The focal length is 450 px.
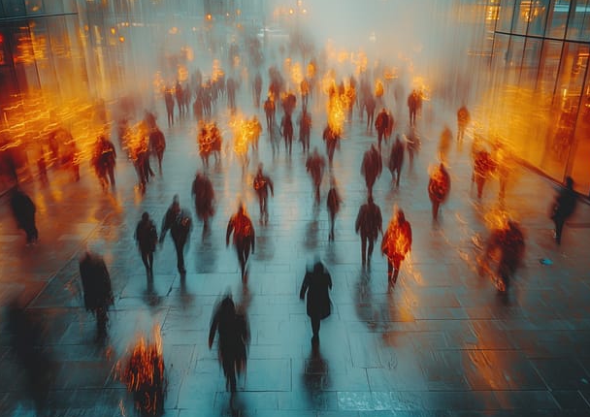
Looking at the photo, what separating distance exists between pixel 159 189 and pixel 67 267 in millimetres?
3693

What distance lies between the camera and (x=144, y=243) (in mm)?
7655

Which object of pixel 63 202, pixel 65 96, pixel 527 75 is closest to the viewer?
pixel 63 202

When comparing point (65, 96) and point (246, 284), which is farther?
point (65, 96)

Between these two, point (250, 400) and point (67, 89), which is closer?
point (250, 400)

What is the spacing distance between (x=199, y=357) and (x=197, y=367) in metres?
0.18

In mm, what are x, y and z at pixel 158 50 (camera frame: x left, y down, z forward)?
(10396, -12035, 34041)

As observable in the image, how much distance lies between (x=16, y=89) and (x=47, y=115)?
150 cm

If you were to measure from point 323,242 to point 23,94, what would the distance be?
1095 cm

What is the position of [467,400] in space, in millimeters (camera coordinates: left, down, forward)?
(-2059, 2288, 5435)

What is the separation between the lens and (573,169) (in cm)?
1259

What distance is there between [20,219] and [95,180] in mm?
3481

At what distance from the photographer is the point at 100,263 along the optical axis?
652cm

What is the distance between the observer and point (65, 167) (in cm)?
1309

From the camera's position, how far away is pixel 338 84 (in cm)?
2231

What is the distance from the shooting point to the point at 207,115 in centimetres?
1839

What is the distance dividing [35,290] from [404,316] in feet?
20.1

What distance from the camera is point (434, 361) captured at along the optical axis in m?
6.05

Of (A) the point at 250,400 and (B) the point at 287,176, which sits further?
(B) the point at 287,176

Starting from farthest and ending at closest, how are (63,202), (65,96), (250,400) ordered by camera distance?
(65,96) → (63,202) → (250,400)

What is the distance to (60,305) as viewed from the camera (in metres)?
7.28

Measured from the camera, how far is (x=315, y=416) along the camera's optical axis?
527 cm

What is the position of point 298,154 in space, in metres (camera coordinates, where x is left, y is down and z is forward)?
(-0.11, -1.68, 13.95)
